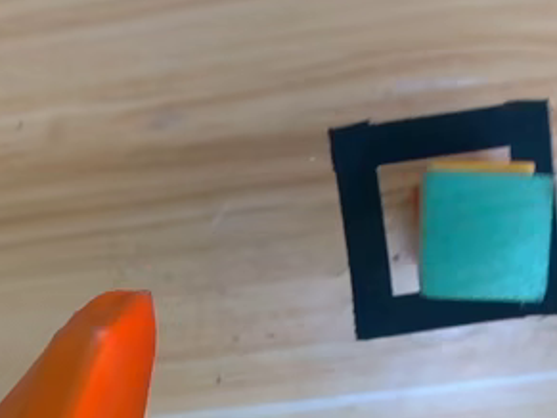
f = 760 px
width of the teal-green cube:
47 millimeters
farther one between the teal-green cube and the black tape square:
the black tape square
